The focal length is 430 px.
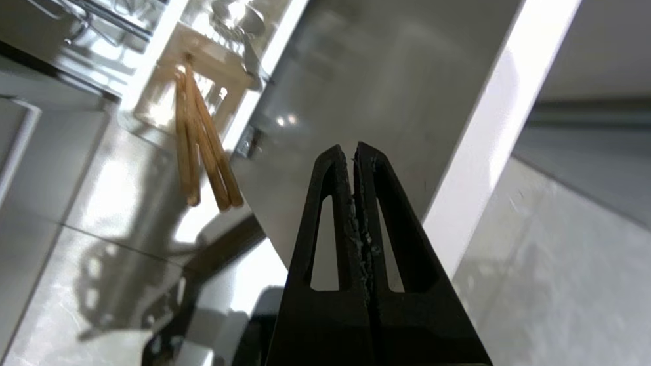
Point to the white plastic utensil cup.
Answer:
[218,52]

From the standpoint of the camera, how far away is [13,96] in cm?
38.9

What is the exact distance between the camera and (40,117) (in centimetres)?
46.5

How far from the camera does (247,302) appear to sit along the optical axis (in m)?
0.652

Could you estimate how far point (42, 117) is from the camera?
0.474 meters

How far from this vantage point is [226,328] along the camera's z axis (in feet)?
2.124

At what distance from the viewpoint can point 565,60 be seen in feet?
2.169
